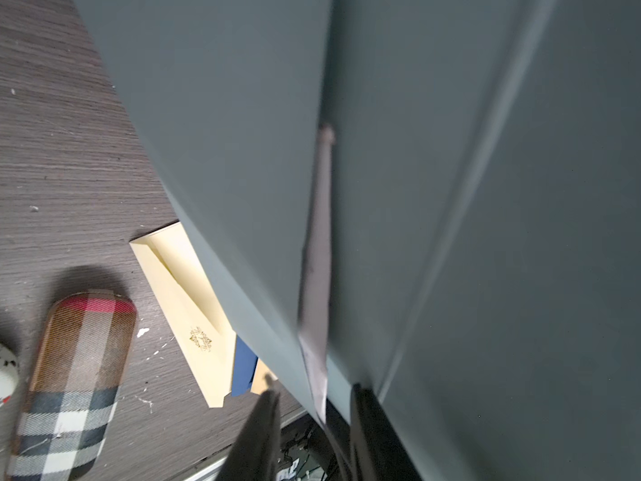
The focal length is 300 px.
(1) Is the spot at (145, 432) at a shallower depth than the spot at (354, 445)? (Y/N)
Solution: N
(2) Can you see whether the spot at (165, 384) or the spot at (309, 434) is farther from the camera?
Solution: The spot at (309, 434)
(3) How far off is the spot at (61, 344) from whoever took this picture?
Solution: 21.2 cm
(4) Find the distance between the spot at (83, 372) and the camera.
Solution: 22.4 cm
